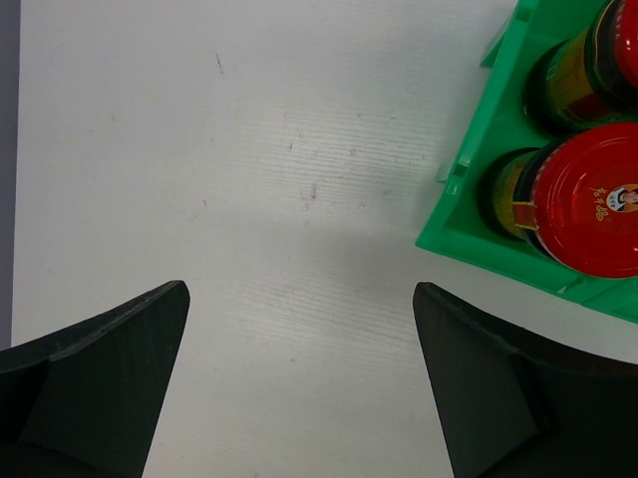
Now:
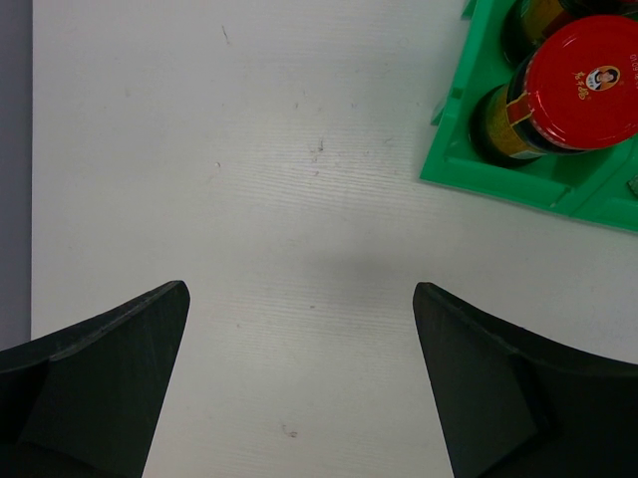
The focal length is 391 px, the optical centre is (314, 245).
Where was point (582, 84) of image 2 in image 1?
[602, 202]
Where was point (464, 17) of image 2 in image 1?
[484, 64]
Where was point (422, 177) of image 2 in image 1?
[418, 245]
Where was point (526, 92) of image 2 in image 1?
[533, 203]
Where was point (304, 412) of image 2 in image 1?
[278, 464]
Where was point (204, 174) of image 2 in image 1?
[189, 212]
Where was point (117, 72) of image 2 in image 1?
[104, 94]
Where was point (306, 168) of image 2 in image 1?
[296, 216]
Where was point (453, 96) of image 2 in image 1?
[456, 173]
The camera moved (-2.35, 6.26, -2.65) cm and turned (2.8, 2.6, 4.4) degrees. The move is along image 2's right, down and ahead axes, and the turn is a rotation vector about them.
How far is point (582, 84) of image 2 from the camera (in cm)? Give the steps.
Match in image 1: (602, 202)
Lens distortion: small
Without the rotation = (602, 202) rotated by (-2.8, -2.6, -4.4) degrees = (571, 202)
Disparity in y = 202 - 84 = 118 px
Pixels from centre = 202 - 245 = -43 px
Depth = (focal length * move down - pixels from centre * move ahead) / disparity = (391 * 6.26 - (-43) * (-2.65)) / 118 = (2447.66 - 113.95) / 118 = 2333.71 / 118 = 19.8 cm
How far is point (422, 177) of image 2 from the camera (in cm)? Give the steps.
Match in image 1: (418, 245)
Lens distortion: small
Without the rotation = (418, 245) rotated by (-2.8, -2.6, -4.4) degrees = (400, 257)
Disparity in y = 257 - 177 = 80 px
Pixels from centre = 257 - 245 = 12 px
Depth = (focal length * move down - pixels from centre * move ahead) / disparity = (391 * 6.26 - 12 * (-2.65)) / 80 = (2447.66 - (-31.8)) / 80 = 2479.46 / 80 = 31.0 cm
